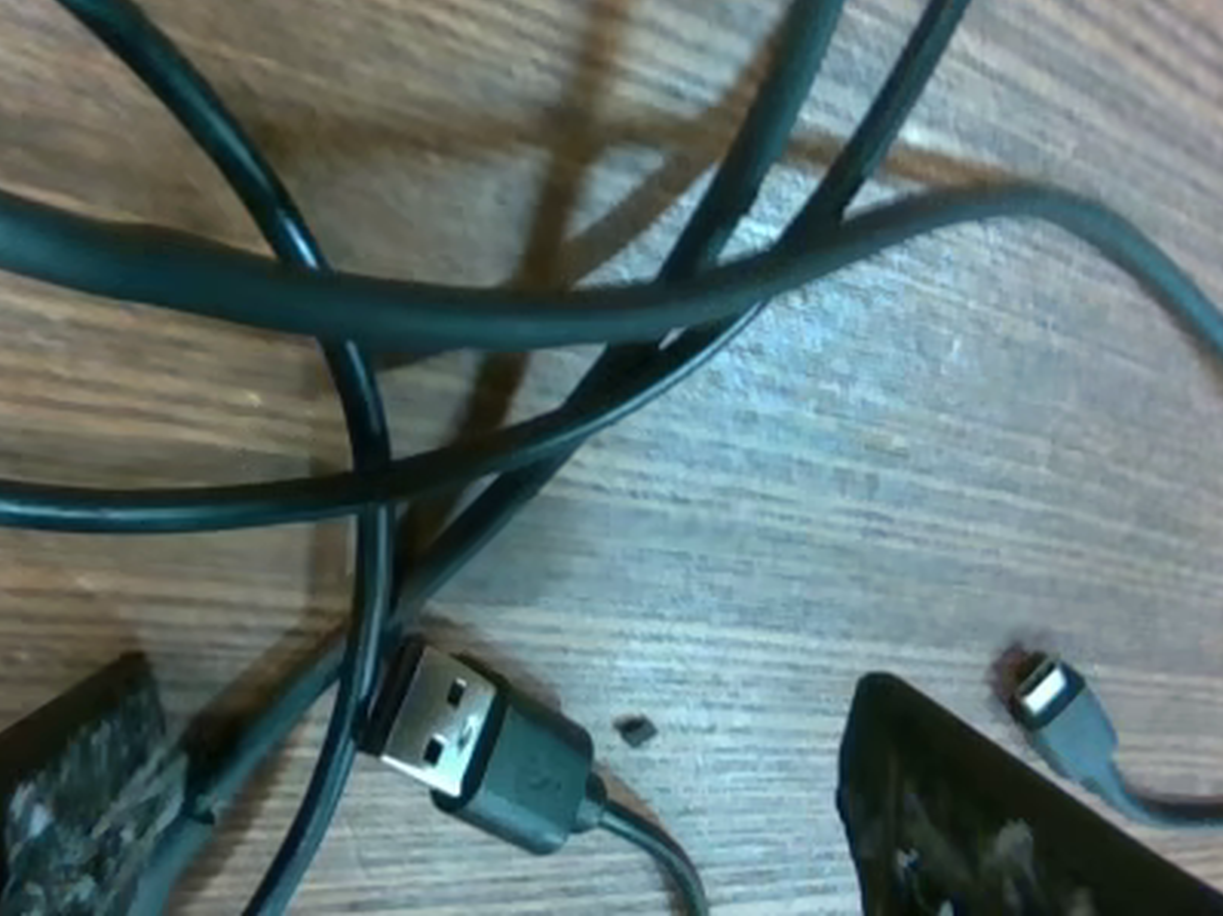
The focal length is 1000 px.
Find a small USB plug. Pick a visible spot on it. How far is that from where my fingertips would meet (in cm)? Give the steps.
Where the fingertips would meet: at (503, 719), depth ≈ 9.5 cm
Small USB plug: at (473, 736), depth ≈ 10.8 cm
Forward = object depth - fingertip depth = 10.8 - 9.5 = 1.3 cm
Right of the fingertips ≈ -0.3 cm
Down from the fingertips ≈ 0.7 cm
Distance = √(forward² + right² + down²) = √(1.3² + (-0.3)² + 0.7²) = 1.5 cm
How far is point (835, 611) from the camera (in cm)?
13.3
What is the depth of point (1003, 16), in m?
0.109
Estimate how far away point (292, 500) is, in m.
0.090
